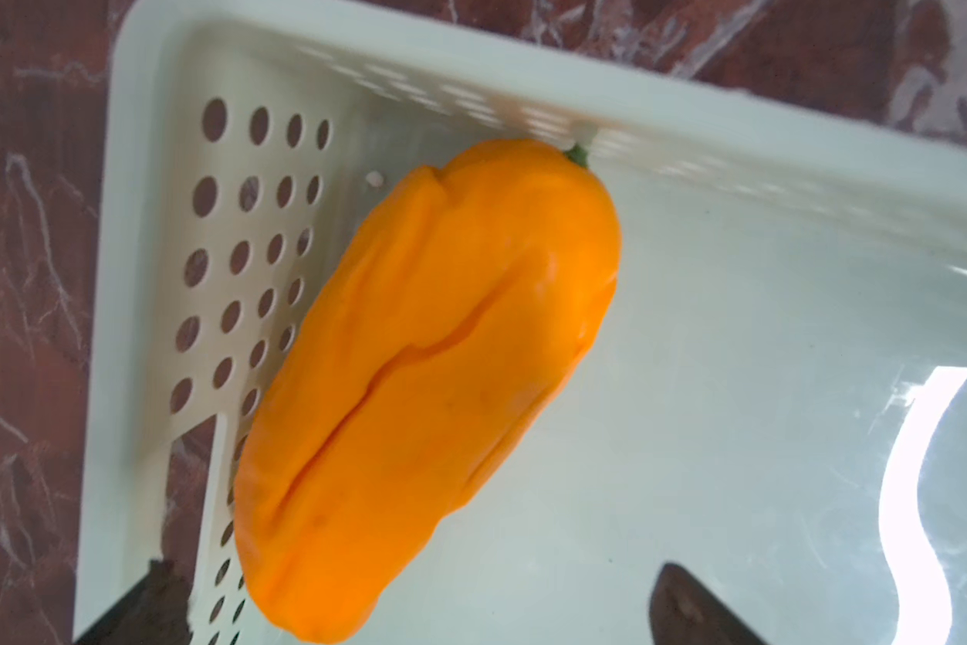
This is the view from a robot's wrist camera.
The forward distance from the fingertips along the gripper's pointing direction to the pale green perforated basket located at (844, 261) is 63mm.
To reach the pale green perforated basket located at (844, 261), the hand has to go right.
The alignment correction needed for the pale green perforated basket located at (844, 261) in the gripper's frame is 112mm right and 33mm up.
